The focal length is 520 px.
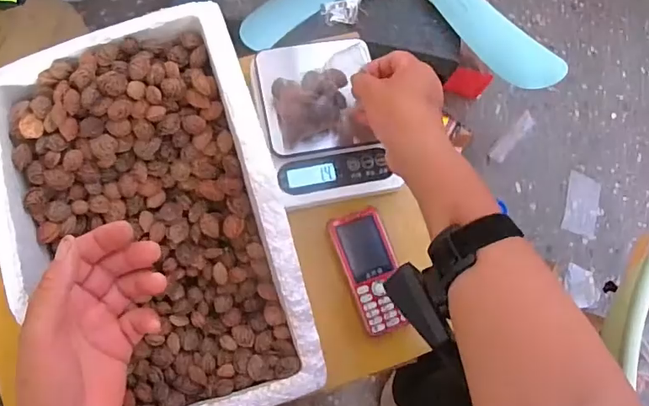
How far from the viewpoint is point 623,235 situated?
91.4 cm

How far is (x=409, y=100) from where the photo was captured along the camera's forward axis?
399 millimetres

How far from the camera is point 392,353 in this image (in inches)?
20.39

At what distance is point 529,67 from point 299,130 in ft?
1.504

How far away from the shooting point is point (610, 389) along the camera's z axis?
0.248 meters

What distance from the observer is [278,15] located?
0.800 metres

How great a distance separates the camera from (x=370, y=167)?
20.82 inches

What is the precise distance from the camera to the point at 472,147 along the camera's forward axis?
3.024 ft

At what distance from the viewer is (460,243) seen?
0.340m

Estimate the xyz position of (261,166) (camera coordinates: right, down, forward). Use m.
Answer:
(-0.047, -0.027, 0.378)

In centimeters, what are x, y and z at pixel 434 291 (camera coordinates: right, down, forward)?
(8.1, 6.4, 36.7)

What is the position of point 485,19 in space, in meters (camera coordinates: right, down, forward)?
(0.263, -0.303, 0.782)

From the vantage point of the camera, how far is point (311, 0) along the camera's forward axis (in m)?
0.806
